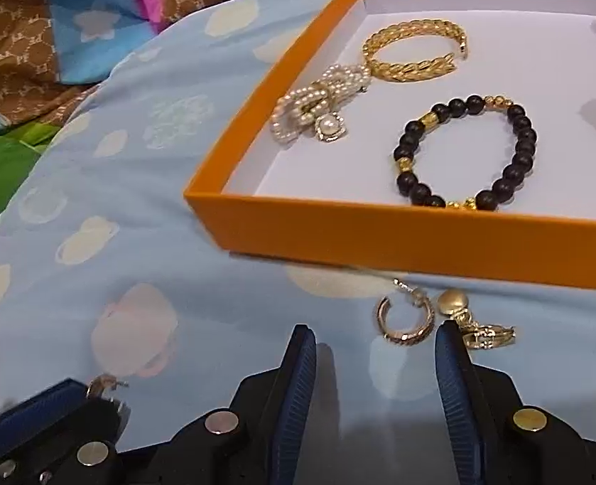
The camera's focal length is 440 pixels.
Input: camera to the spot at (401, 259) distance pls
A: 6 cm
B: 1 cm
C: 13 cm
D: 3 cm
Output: C: 13 cm
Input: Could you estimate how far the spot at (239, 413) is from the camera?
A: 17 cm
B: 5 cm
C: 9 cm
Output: C: 9 cm
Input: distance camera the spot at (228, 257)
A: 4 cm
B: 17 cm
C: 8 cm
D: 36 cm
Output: B: 17 cm
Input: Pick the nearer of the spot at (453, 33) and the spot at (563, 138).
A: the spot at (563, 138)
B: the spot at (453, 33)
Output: A: the spot at (563, 138)
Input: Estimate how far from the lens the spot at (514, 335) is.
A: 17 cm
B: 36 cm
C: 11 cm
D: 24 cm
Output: C: 11 cm
